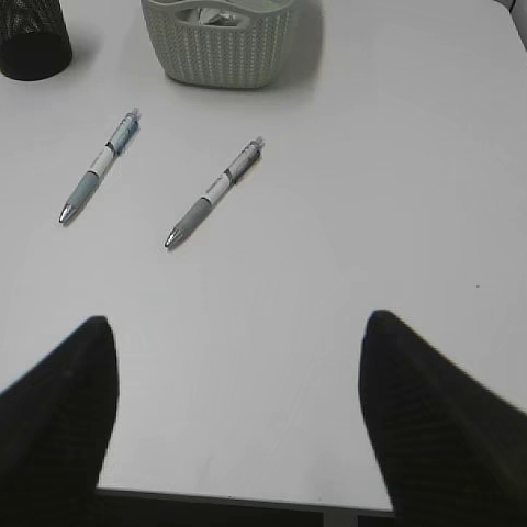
From the camera's perspective, should a hand pushing the blue-grey pen near (x=129, y=125) sideways away from the gripper start on its left or right side?
Answer:
right
For the blue-grey pen near (x=129, y=125) to stay on its side of the gripper but get farther away, must it move right or left in the camera's view?
Answer:
left
